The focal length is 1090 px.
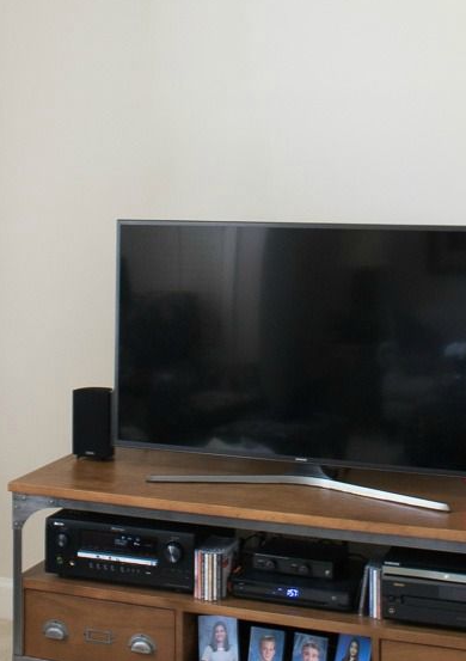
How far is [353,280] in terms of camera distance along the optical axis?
9.31 feet

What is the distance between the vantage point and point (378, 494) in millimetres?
2834

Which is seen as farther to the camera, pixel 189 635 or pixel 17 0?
pixel 17 0

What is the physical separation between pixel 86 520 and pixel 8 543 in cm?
78

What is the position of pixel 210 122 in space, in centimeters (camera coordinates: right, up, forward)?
(-7, 64, 335)

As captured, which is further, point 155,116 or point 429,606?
point 155,116

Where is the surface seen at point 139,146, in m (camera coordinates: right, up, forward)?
(-0.29, 0.58, 3.44)

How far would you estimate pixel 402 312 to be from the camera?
9.19ft

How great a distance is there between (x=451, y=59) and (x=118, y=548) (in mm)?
1654

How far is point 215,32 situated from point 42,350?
3.83 feet

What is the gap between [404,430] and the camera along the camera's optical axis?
2.82 meters

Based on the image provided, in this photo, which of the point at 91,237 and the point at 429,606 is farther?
the point at 91,237

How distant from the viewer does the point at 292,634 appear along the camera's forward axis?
117 inches

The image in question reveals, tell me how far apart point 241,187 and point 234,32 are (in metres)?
0.47

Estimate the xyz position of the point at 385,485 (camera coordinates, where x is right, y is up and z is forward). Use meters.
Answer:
(0.41, -0.42, 2.94)

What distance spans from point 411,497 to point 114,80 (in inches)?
63.8

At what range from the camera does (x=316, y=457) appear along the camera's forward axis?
2911 mm

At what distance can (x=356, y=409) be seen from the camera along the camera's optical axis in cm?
286

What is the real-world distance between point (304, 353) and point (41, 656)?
1115 millimetres

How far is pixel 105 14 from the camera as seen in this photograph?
3.44m

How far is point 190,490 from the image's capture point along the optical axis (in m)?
2.90
